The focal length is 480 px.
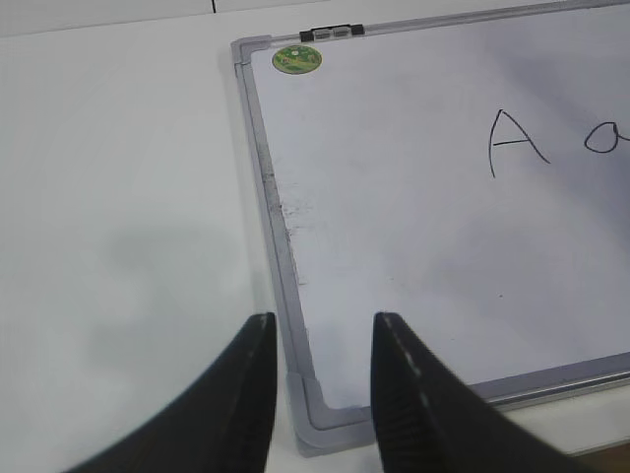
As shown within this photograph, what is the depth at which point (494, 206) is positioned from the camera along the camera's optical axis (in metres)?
0.396

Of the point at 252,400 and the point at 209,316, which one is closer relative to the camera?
the point at 252,400

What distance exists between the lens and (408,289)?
348 millimetres

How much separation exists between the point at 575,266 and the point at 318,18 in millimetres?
409

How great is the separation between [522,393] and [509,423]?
0.841 ft

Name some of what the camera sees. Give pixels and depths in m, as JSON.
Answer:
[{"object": "blackboard", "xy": [394, 217], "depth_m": 0.390}, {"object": "white table", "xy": [118, 196], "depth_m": 0.414}]

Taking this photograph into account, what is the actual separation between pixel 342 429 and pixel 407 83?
35.2 cm

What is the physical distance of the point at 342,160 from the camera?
43.4 cm

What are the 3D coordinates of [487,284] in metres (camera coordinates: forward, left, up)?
(0.349, -0.124, -0.046)

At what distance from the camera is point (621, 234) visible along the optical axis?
37.7 cm

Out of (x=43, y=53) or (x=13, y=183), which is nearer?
(x=13, y=183)

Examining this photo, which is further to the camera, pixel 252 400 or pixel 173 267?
pixel 173 267

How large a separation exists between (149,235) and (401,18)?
15.93 inches

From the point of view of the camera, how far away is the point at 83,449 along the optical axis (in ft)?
0.942

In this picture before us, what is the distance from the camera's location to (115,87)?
0.511m

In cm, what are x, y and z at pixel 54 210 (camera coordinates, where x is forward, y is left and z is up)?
(40.5, 21.6, 0.8)

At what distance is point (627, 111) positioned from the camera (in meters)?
0.470

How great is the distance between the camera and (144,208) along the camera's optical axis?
1.329ft
